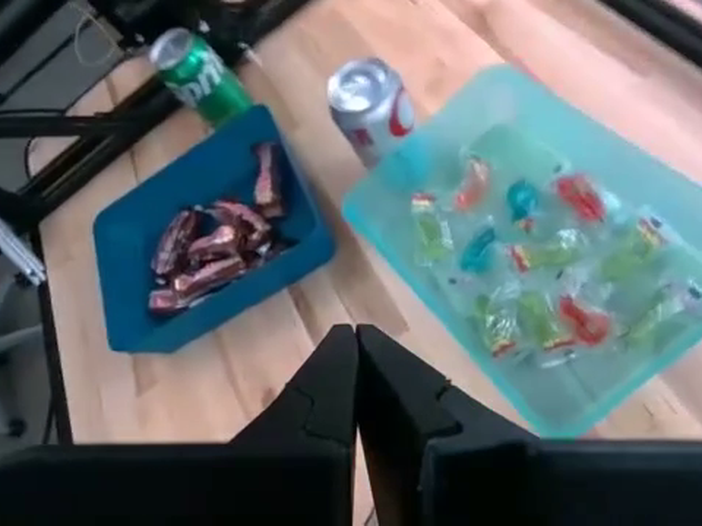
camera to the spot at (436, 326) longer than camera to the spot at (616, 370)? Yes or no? Yes.
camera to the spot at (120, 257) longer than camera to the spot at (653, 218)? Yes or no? Yes.
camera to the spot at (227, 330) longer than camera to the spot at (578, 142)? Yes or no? Yes.
